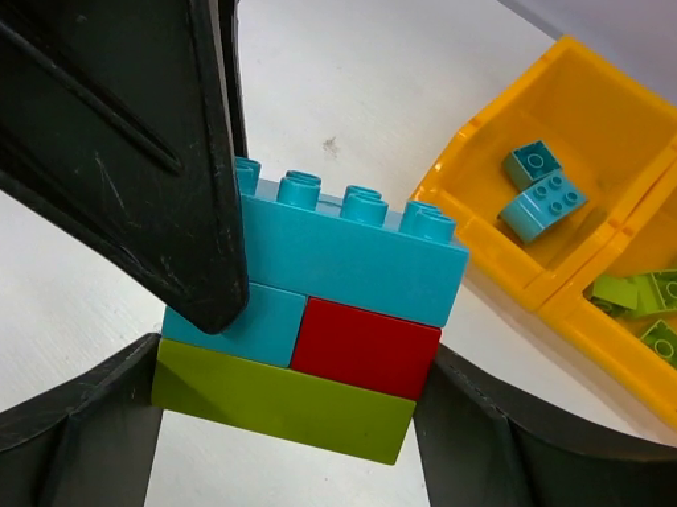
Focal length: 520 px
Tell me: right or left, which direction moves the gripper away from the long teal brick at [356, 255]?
Left
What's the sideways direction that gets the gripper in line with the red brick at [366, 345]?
Right
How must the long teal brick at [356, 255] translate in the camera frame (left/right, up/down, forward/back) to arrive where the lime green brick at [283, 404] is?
Left: 16 mm, down: 36 mm and forward: 10 mm
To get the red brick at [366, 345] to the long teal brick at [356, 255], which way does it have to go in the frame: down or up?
Up
